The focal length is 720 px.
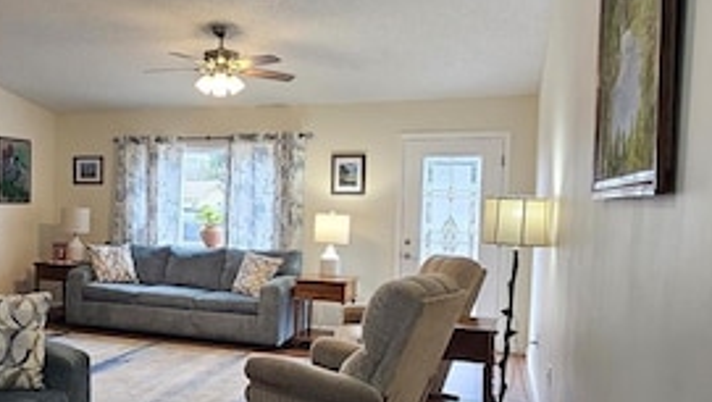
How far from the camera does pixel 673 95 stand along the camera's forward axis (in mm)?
1494

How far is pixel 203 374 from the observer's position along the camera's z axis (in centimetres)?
535

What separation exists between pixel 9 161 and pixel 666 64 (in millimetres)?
7235

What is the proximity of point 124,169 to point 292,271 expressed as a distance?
2.35 meters

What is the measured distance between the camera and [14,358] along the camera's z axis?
2.87 meters

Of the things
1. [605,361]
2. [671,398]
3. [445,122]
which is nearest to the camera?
[671,398]

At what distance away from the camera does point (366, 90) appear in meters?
7.18

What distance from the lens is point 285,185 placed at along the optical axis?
763 centimetres

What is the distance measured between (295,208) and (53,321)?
2.81 metres

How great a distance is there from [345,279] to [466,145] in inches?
67.9

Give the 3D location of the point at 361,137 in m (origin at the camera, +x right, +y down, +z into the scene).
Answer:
(-0.01, -0.63, 7.56)

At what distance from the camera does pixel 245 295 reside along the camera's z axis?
6814 millimetres

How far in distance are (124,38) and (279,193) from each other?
2.54m

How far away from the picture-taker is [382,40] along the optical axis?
5.81m

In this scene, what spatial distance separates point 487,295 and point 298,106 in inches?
105

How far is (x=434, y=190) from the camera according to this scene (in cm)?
741

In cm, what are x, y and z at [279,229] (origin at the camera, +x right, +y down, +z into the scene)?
(-85, 31, 767)

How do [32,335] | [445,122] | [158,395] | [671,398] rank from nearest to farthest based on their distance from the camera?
[671,398]
[32,335]
[158,395]
[445,122]

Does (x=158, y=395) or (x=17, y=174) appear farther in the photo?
(x=17, y=174)

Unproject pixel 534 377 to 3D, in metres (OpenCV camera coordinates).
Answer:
(1.21, 1.27, 5.55)

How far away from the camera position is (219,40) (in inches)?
221

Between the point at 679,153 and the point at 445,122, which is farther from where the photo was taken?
the point at 445,122

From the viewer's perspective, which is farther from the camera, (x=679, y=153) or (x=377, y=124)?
(x=377, y=124)
